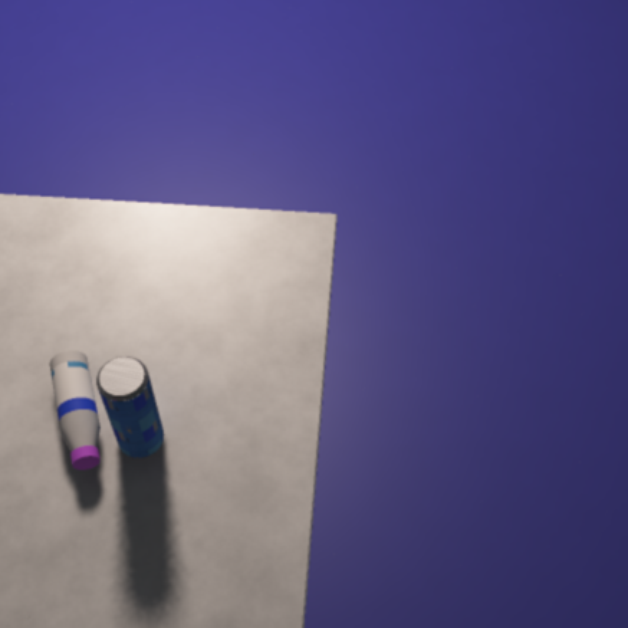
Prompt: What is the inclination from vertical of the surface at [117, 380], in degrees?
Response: about 90°

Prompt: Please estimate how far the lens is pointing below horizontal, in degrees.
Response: about 54°

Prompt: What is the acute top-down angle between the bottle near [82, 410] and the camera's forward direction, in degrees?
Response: about 18°

